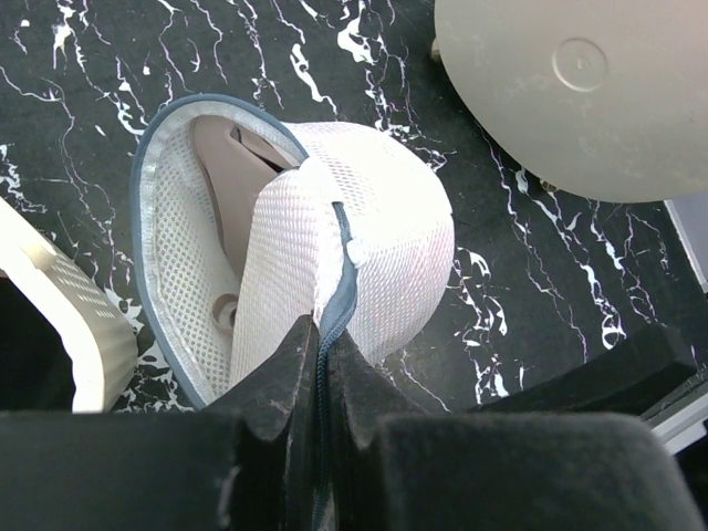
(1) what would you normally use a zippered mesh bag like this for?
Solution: it's normally for protecting delicate clothes or shoes in the washing machine.
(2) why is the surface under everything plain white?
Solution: it isn't plain white, it's black with white marble-like veins.
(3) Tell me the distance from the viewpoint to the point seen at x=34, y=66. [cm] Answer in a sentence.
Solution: The point seen at x=34, y=66 sits 33.9 centimetres from the camera.
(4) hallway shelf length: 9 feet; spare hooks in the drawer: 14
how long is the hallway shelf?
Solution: 9 feet
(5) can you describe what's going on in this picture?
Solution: a dark gripper is pinching the edge of a white mesh bag with blue-grey trim, and something beige-pink is inside it. the surface below is black with white marble-like veins. there's part of a cream plastic container on the left and a rounded beige object at the top right.
